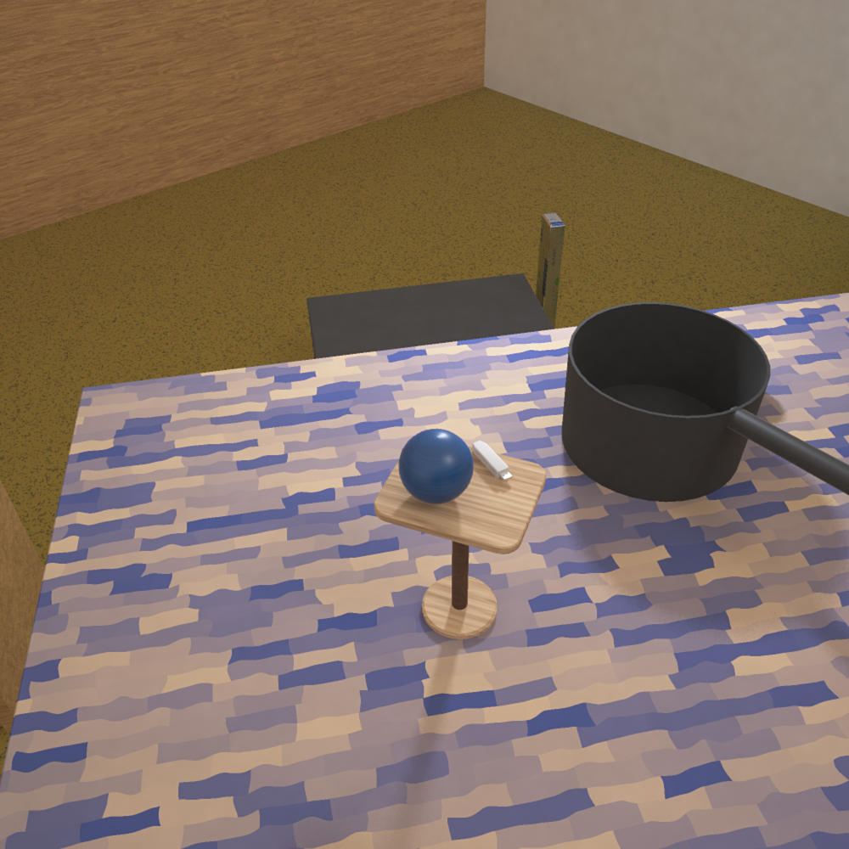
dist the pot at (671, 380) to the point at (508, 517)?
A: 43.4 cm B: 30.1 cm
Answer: A
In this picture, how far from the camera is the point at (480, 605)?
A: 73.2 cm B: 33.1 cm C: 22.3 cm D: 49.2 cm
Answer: A
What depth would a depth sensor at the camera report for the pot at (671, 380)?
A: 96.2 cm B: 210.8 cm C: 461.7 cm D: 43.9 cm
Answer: A
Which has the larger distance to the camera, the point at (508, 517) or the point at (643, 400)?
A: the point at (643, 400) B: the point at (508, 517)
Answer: A
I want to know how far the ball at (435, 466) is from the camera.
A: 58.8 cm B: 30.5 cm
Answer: A
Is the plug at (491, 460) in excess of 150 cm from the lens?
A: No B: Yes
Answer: A
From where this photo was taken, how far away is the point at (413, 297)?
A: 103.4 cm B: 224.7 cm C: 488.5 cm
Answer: B
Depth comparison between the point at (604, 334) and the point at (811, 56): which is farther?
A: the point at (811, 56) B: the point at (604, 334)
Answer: A
